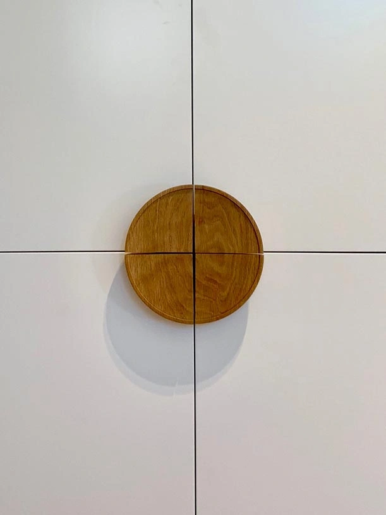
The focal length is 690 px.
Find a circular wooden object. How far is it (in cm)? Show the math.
Position in the image: (198, 264)
Edge pixels: (135, 216), (251, 292)
Size in the image = √((251 − 135)² + (292 − 216)²) = 139 px
Real size ≈ 16.0 cm
Depth = focal length × real size / size in the image = 690 × 16.0 / 139 = 79.4 cm
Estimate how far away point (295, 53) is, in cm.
82.6
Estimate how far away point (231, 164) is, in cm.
82.4
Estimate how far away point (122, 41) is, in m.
0.812
